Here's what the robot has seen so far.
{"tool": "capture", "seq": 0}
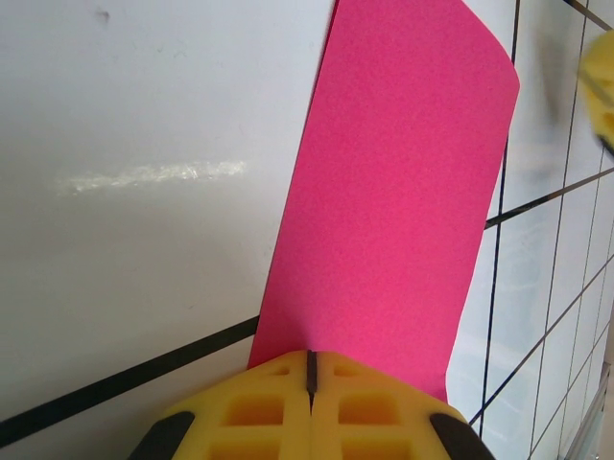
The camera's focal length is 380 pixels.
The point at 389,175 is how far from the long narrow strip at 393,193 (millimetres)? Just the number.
6
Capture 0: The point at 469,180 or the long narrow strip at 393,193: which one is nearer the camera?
long narrow strip at 393,193
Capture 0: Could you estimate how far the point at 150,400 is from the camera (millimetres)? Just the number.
69
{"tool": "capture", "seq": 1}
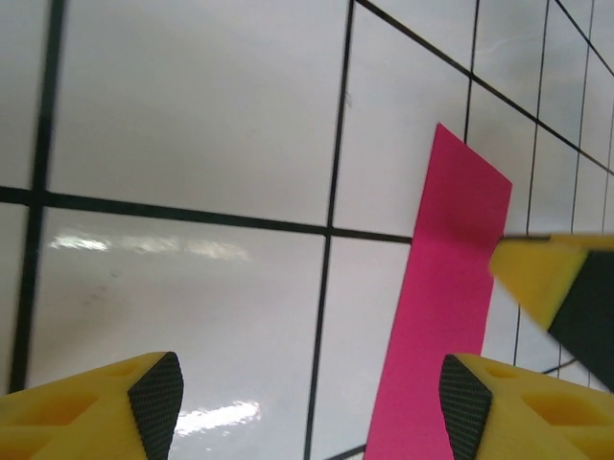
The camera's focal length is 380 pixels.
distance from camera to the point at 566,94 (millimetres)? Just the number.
319
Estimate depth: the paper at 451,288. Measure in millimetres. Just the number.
219
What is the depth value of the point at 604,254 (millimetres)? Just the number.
133
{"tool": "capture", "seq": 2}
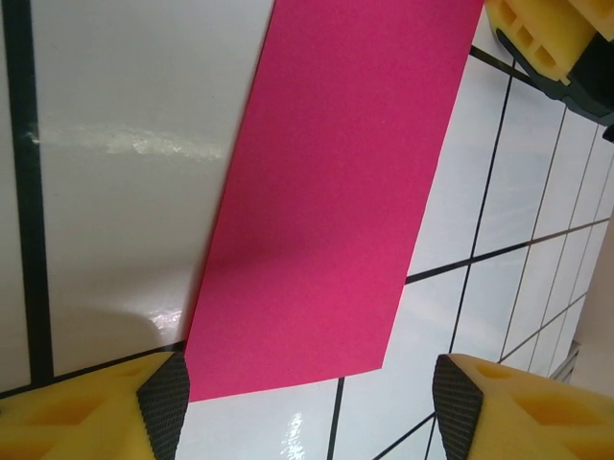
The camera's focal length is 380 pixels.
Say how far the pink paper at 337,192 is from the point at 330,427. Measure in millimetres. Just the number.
101
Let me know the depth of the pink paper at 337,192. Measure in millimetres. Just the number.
125
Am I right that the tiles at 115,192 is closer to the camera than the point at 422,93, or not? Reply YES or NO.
YES.
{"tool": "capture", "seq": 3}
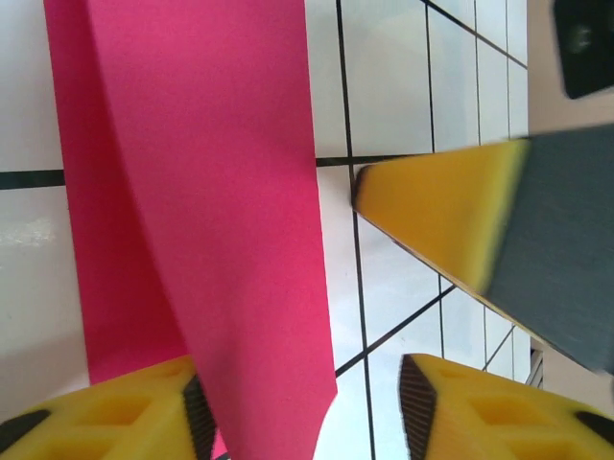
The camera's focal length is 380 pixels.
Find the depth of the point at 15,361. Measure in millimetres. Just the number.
88
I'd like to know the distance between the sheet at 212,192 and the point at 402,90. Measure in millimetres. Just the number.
150
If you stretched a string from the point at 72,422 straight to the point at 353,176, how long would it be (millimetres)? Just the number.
152
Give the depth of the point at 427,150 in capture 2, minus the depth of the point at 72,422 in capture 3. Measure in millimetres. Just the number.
93
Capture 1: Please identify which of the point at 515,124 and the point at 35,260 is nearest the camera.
point at 35,260
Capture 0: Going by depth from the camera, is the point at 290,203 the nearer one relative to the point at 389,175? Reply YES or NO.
YES.
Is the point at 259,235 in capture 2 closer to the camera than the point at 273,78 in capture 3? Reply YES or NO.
YES.
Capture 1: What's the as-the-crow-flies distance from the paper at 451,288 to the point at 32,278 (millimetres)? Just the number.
198
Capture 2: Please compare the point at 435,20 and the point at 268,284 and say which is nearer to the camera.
point at 268,284
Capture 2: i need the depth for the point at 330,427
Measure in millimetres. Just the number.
158
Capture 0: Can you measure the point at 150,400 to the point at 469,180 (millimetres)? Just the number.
124
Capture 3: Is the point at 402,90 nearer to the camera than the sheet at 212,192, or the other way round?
sheet at 212,192
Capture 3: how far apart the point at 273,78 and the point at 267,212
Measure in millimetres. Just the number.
52
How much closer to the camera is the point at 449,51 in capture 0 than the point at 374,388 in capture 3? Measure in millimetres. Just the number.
92
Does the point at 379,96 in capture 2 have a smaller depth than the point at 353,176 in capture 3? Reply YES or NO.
YES.
